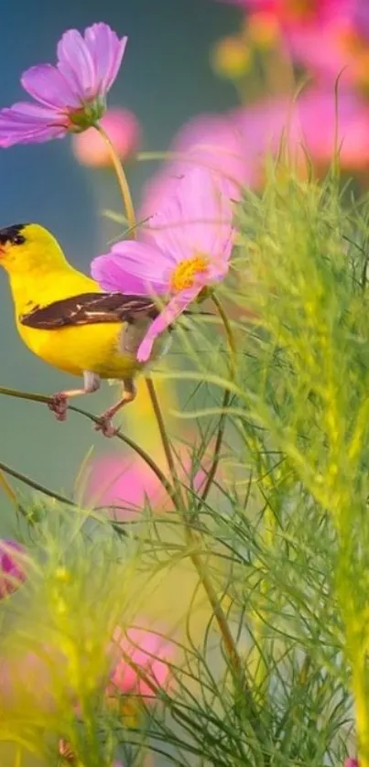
### the spot at pixel x=360, y=384 or the pink cosmos flower located at x=174, y=251 nearer to camera
a. the spot at pixel x=360, y=384
b. the pink cosmos flower located at x=174, y=251
a

### Between the pink cosmos flower located at x=174, y=251 and the spot at pixel x=360, y=384, how far is it?
a. 57.8 cm
b. 28.7 cm
c. 14.2 cm
d. 7.1 cm
c

### Is the spot at pixel x=18, y=137 more distant from the camera than 40 cm?
a. Yes
b. No
a

### Please estimate how far the spot at pixel x=365, y=169 lies from the spot at pixel x=80, y=353.
a. 30.4 cm
b. 15.7 cm
b

### Please tell me the depth of the spot at pixel x=80, y=353 as seen from the camera.
a. 8.4 cm
b. 34.3 cm
c. 17.0 cm
d. 69.0 cm
d

### Depth estimate for the spot at pixel x=365, y=169, please.
a. 71.3 cm
b. 32.9 cm
c. 15.2 cm
d. 7.0 cm
a

